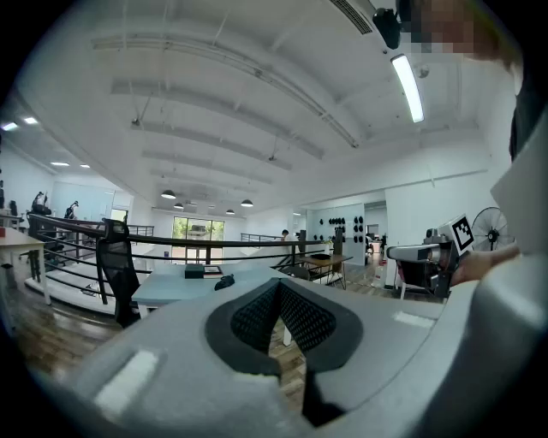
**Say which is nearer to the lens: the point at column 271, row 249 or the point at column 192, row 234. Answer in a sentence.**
The nearer to the camera, of the point at column 271, row 249 and the point at column 192, row 234, is the point at column 271, row 249.

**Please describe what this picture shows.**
The picture shows a wide-angle view past a gripper into a bright, white-walled indoor space with tables, a black mesh chair, dark railings and a person at the right side.

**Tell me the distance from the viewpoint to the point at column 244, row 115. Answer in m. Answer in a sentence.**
Looking through the camera, the point at column 244, row 115 is about 2.4 m away.

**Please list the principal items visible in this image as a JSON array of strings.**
["gripper", "black mesh chair", "tables", "railing", "fan", "ceiling lights", "windows", "person", "black-and-white square marker"]

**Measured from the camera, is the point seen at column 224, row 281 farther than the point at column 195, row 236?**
no

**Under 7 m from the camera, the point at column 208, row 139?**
yes

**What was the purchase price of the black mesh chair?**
The photo cannot show that.

